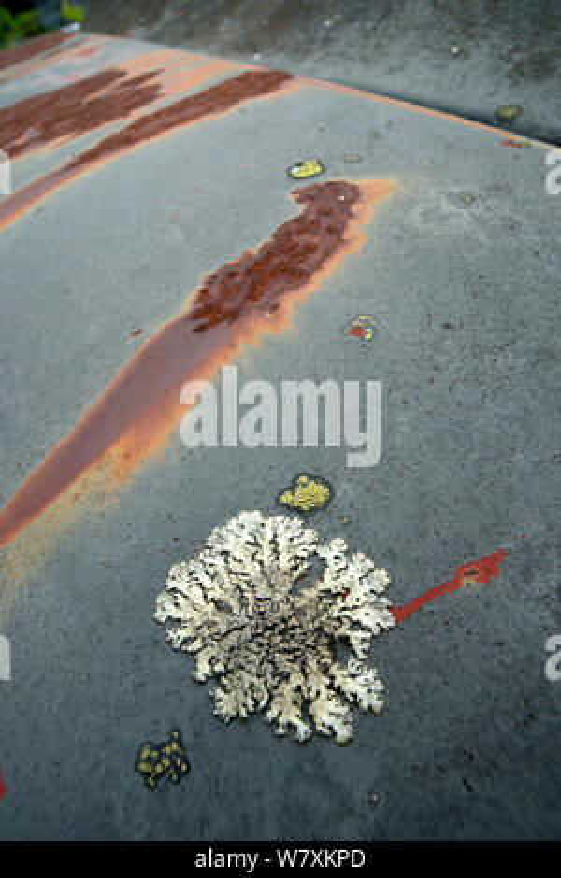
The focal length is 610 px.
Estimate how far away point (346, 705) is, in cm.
16.9
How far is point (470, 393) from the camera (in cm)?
22.3
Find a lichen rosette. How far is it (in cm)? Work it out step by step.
Position in the image: (279, 624)
Edge pixels: (199, 553), (378, 712)
Span in pixels = √((378 - 199)² + (712 - 553)²) = 239 px
True span ≈ 7.2 cm
Depth = focal length · true span / span in pixels = 610 · 7.2 / 239 = 18.4 cm
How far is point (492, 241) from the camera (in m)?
0.266
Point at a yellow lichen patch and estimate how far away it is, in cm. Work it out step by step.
Position in the image: (163, 761)
Edge pixels: (141, 774), (184, 750)
Span in pixels = √((184 - 141)² + (774 - 750)²) = 49 px
True span ≈ 1.4 cm
Depth = focal length · true span / span in pixels = 610 · 1.4 / 49 = 17.4 cm
